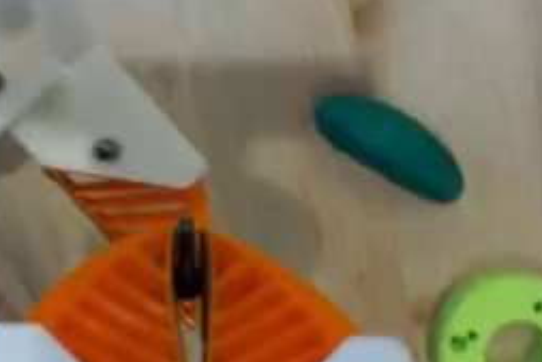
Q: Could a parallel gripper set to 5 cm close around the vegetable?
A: yes
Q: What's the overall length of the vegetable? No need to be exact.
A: 9 cm
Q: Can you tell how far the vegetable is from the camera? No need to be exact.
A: 40 cm
